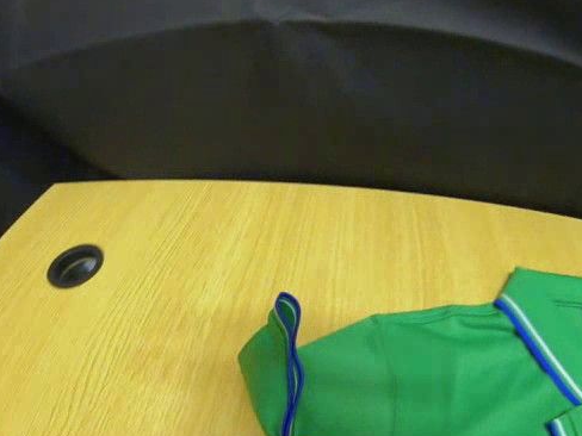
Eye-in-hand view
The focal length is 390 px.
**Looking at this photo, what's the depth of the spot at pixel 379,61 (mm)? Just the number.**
271

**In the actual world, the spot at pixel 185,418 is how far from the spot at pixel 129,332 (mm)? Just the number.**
80

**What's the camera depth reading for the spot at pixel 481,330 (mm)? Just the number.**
210

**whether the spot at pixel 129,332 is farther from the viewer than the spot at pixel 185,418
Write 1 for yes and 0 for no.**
1

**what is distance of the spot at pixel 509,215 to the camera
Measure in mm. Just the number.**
322

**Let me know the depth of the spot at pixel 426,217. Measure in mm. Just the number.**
318

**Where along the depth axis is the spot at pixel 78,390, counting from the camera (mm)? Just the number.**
186

